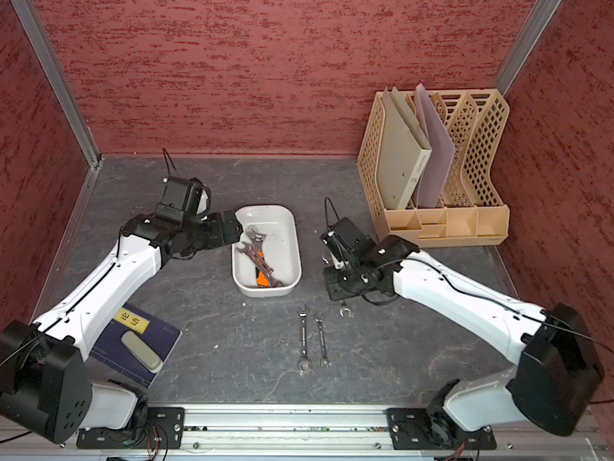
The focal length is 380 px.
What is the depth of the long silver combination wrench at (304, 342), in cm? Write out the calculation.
True size: about 14.1 cm
Edge pixels: (304, 309), (304, 374)
Apparent size = 374 - 309 = 65 px
Depth = focal length * true size / apparent size = 380 * 14.1 / 65 = 82.4 cm
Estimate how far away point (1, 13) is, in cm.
82.4
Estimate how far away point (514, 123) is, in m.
1.012
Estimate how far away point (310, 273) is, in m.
0.973
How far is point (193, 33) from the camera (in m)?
0.940
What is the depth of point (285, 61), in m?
0.998
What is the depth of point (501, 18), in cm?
91.9
